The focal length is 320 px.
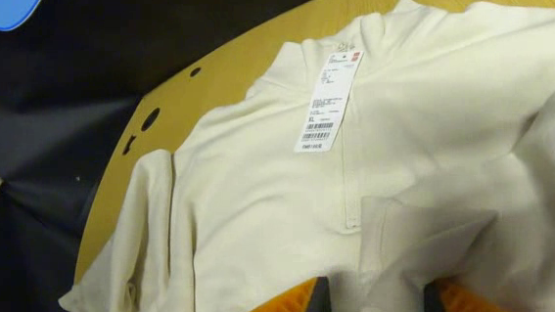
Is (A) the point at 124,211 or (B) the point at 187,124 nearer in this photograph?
(A) the point at 124,211

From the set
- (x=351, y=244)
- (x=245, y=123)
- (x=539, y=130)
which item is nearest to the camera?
(x=539, y=130)

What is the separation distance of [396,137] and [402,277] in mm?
109

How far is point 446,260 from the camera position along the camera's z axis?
0.11 meters

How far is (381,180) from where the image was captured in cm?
18.2

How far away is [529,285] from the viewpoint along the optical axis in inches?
3.44

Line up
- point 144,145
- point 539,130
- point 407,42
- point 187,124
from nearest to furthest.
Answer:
point 539,130, point 407,42, point 187,124, point 144,145

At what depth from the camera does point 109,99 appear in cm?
65.1

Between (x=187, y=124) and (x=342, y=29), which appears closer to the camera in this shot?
(x=342, y=29)

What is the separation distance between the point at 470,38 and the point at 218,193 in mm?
259

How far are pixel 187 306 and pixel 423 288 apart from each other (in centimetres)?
19.1

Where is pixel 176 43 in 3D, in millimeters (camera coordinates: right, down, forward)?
(-196, -221, 519)

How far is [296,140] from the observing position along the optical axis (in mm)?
252

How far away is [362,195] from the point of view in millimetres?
187

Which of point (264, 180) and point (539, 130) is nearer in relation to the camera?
point (539, 130)

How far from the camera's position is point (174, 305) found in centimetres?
22.8

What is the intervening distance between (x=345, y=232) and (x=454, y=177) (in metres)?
0.08

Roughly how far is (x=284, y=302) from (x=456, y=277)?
0.08m

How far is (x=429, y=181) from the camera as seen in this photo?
0.508 ft

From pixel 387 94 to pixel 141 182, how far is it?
30.0cm

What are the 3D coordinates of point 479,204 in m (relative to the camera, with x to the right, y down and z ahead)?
(0.092, 0.028, 0.123)

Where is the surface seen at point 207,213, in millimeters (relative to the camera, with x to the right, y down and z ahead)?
(-67, 59, 280)

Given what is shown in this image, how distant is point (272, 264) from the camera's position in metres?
0.20
